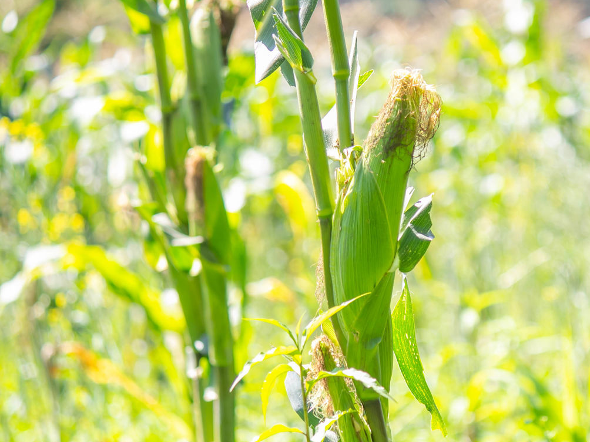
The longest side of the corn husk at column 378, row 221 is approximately 271 millimeters.
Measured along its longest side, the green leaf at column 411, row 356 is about 144 millimeters.
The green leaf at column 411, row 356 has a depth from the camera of 750 millimeters.
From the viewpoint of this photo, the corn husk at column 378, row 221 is 675 millimeters away.
